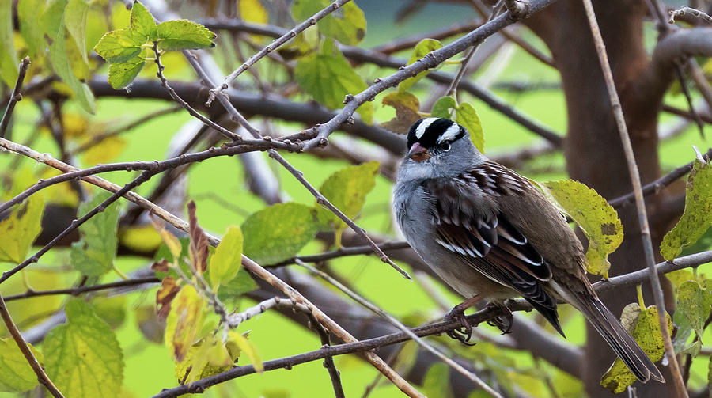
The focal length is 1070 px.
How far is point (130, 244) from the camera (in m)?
0.693
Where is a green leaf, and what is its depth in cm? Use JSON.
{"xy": [589, 220], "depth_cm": 42.2}
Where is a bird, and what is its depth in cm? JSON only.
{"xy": [497, 236], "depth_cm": 52.1}
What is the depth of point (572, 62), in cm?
57.0
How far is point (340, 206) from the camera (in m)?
0.484
